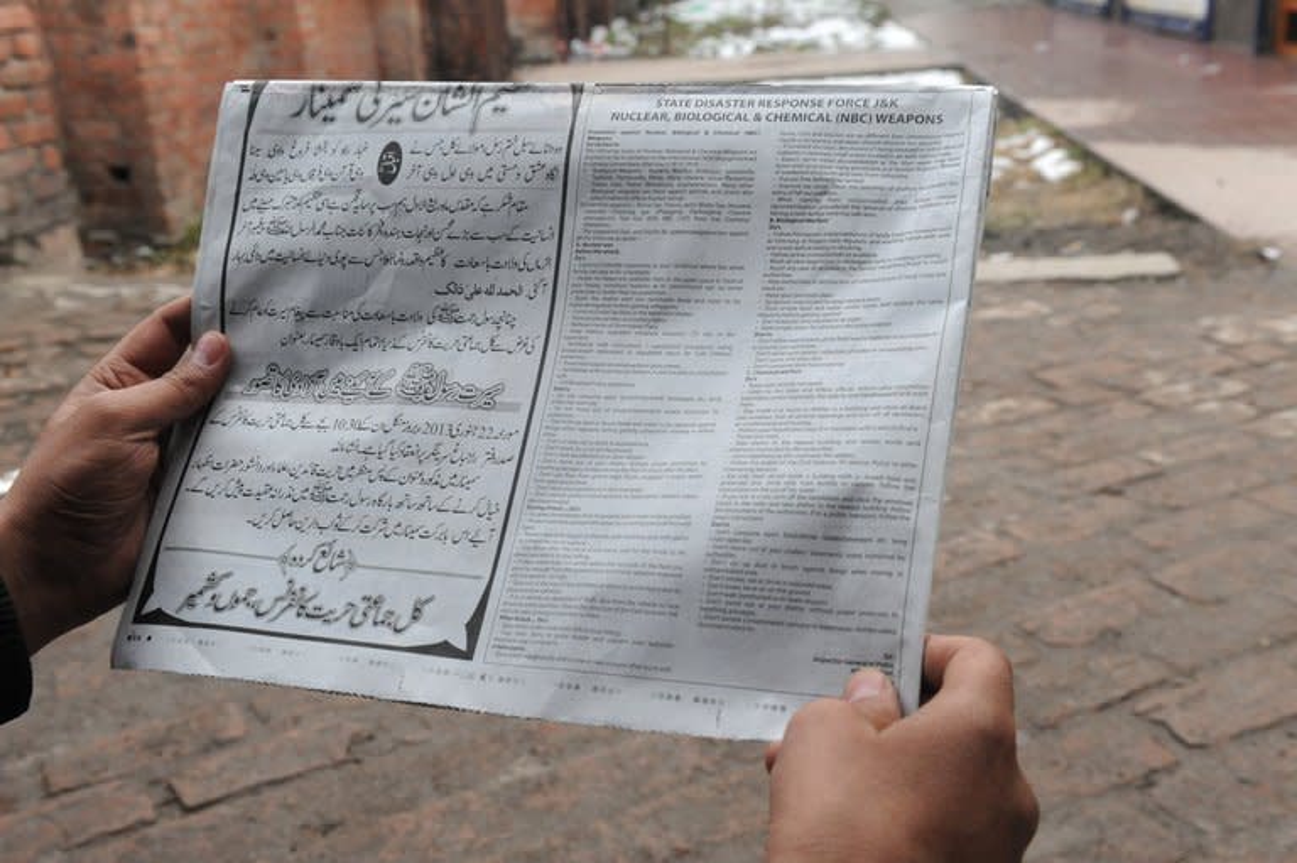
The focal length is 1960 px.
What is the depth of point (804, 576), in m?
0.791
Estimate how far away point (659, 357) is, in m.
0.842
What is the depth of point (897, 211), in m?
0.823
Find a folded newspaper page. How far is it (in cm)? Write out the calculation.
Pixel: (573, 394)
Edges: (168, 482), (965, 313)
Span in the image = sqrt((965 - 168)^2 + (482 - 313)^2) = 815 px
Actual span ≈ 35.0 cm
Depth = focal length * actual span / span in the image = 1960 * 35.0 / 815 = 84.2 cm
